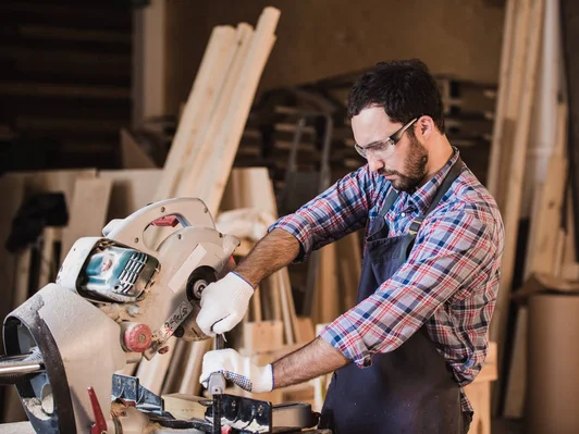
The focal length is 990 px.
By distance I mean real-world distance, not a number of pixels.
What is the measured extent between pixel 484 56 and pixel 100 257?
14.6 feet

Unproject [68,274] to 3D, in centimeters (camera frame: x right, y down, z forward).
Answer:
(-45, 12, 202)

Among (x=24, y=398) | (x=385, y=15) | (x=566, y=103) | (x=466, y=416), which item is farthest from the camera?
(x=385, y=15)

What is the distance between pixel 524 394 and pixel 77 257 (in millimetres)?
3642

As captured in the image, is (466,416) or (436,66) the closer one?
(466,416)

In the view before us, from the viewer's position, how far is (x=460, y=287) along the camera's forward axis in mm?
2153

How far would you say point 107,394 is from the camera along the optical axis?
77.6 inches

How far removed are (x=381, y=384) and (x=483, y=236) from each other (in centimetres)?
41

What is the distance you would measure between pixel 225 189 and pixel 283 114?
4.94 ft

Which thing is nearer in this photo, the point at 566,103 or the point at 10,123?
the point at 566,103

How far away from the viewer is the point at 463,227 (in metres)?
2.14

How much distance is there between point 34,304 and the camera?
196 cm

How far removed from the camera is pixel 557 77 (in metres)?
5.42

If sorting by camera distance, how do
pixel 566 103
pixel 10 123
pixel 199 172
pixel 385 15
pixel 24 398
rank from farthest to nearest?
pixel 10 123
pixel 385 15
pixel 566 103
pixel 199 172
pixel 24 398

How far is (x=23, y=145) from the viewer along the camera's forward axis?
7.17 metres

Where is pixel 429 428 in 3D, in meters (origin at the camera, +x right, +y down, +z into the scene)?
(0.32, 0.48, 2.25)

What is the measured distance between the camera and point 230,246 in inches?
90.3

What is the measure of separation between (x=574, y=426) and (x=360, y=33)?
10.3 feet

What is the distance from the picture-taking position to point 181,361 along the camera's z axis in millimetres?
4232

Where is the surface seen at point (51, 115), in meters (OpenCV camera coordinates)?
(-1.98, -0.84, 8.24)

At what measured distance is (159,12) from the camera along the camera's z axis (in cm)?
841

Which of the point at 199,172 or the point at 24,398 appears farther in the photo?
the point at 199,172

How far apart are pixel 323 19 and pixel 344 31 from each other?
274 mm
